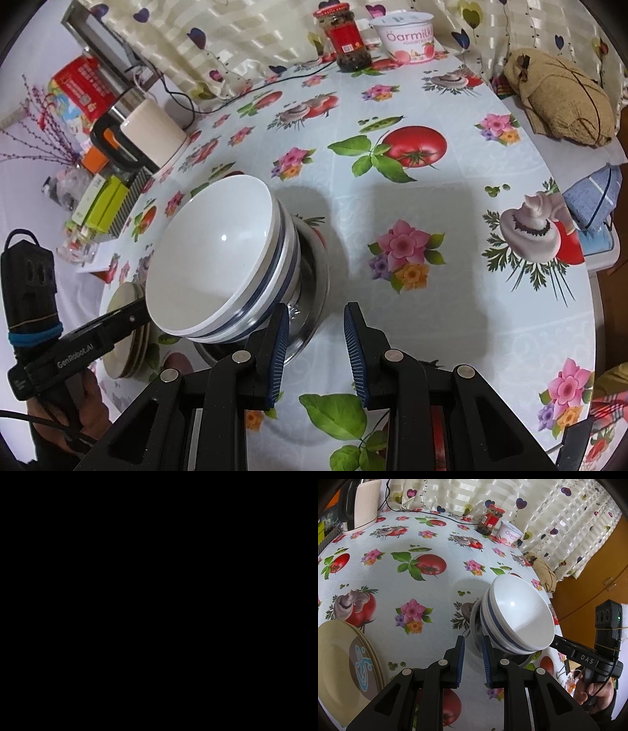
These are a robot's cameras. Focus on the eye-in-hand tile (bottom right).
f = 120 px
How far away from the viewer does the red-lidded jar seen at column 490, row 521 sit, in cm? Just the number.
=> 35.9
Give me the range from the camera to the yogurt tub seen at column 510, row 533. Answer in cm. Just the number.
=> 39.4
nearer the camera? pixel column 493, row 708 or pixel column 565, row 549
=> pixel column 493, row 708
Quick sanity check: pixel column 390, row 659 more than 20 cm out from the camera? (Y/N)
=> N.
